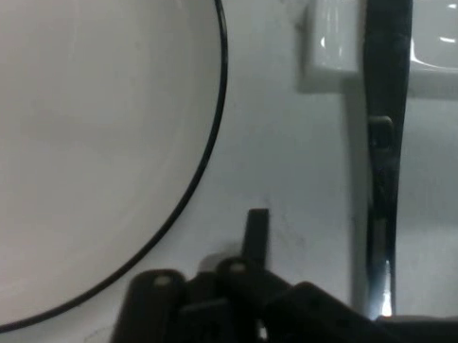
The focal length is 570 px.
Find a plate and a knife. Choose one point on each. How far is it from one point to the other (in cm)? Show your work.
Plate: at (110, 38), depth ≈ 20.9 cm
Knife: at (387, 36), depth ≈ 19.8 cm
Difference across the image ≈ 9.9 cm
Depth difference = 20.9 - 19.8 = 1.1 cm
Total distance = √(difference across the image² + depth difference²) = √(9.9² + 1.1²) = 10.0 cm
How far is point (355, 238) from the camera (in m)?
0.20
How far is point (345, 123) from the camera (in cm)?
20.9
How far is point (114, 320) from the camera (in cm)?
19.8
